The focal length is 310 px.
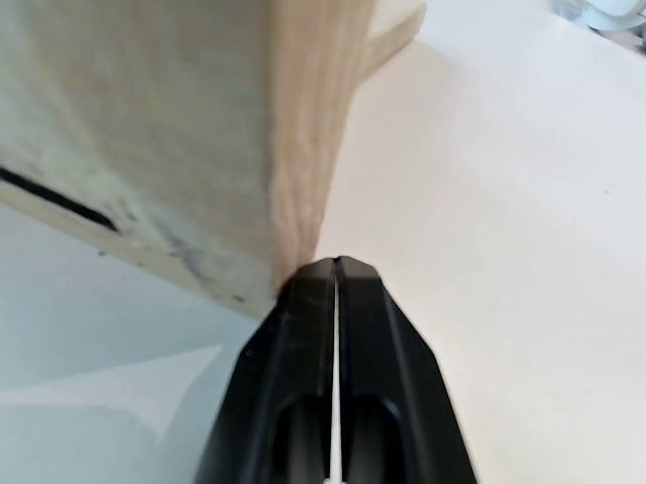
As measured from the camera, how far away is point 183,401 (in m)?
0.080

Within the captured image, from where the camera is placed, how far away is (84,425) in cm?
7.5

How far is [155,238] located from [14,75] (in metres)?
0.048

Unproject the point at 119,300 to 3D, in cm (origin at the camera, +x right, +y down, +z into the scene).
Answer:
(-6.1, 1.3, 9.0)

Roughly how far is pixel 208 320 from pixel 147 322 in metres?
0.016

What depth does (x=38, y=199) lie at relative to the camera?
95mm

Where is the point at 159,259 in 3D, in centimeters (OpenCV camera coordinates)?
(-5.2, 0.1, 9.5)

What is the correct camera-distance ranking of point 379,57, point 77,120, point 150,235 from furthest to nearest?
point 379,57 > point 150,235 > point 77,120

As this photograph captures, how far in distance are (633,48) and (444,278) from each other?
1.531ft

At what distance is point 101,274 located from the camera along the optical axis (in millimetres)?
92

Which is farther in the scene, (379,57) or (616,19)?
(616,19)

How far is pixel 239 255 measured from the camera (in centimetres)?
8.1

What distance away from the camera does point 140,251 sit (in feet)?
0.315

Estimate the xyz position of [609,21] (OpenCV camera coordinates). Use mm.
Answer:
(317, -265, 331)

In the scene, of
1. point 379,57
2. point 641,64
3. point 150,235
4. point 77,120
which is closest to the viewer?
point 77,120

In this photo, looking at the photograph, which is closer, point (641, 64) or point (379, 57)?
point (379, 57)

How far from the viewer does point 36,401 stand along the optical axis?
7.4cm

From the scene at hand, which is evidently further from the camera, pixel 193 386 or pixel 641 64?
pixel 641 64

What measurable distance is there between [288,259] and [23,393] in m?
0.073

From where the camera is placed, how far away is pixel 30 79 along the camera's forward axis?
0.068 m

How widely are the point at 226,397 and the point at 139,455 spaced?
0.036 m

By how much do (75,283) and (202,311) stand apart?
3.8 centimetres

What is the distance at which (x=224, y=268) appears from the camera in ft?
0.289
